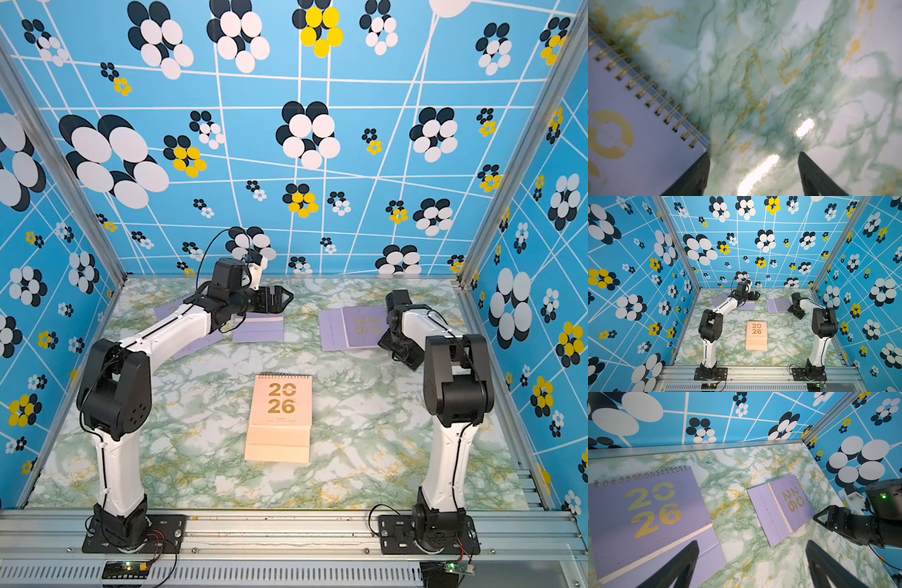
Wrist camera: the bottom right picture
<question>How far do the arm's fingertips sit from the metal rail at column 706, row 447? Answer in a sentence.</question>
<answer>The metal rail at column 706, row 447 lies roughly 309 mm from the fingertips.</answer>
